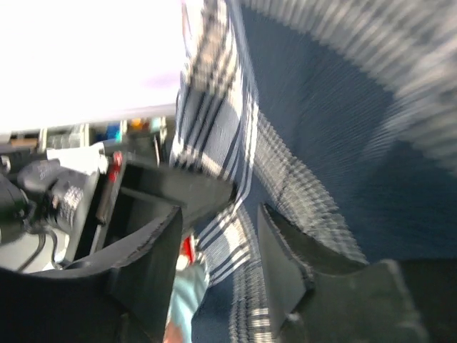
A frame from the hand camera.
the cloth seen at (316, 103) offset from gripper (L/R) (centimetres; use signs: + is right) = 4
